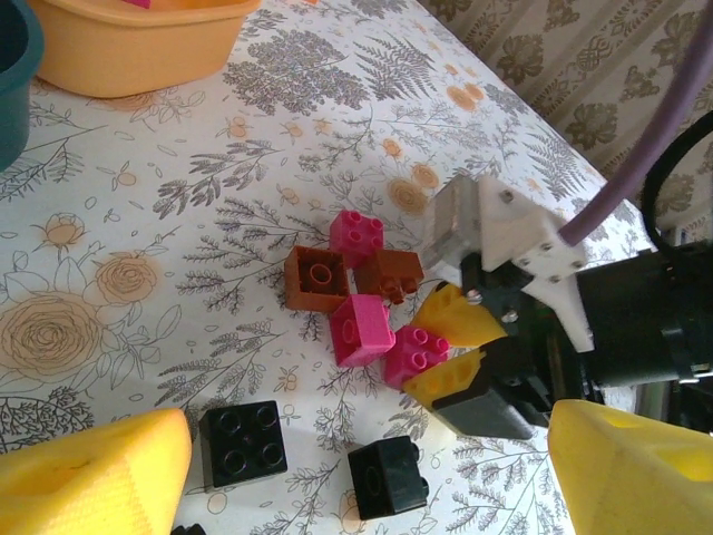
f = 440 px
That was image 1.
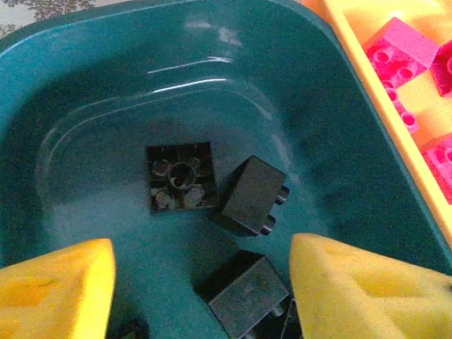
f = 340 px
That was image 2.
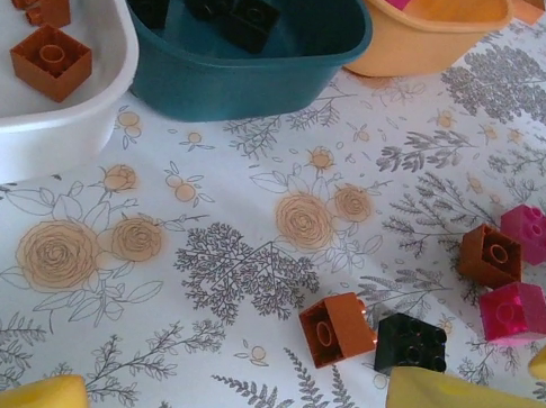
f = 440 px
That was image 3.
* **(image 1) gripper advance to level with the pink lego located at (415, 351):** 131 millimetres
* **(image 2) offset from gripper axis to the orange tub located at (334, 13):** 59 millimetres to the right / 52 millimetres up
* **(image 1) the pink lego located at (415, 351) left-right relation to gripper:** Right
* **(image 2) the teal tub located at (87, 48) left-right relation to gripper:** Left
